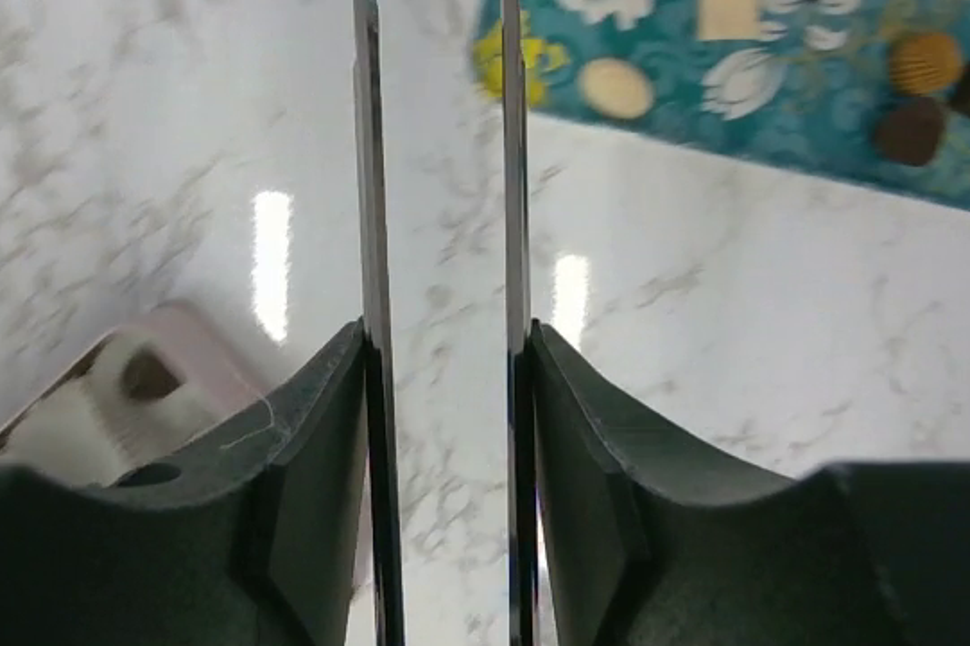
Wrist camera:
> Is the white square seen at (728, 6) neither left of the centre nor in the exact middle of the photo?
yes
> Which side edge of the image, left or right, would the white square seen at (728, 6) reach if pushed sideways along the longest route out?
left
